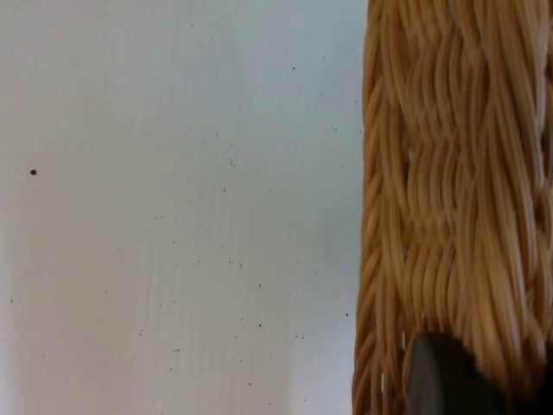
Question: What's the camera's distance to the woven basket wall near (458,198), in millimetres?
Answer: 106 millimetres

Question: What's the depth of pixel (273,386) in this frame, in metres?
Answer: 0.277 metres

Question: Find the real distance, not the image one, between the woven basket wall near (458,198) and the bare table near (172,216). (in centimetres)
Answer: 17.6 centimetres

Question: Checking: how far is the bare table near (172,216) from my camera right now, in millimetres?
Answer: 258 millimetres

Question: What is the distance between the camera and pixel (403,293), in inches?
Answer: 4.8 inches

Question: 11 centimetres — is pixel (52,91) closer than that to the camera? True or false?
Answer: false

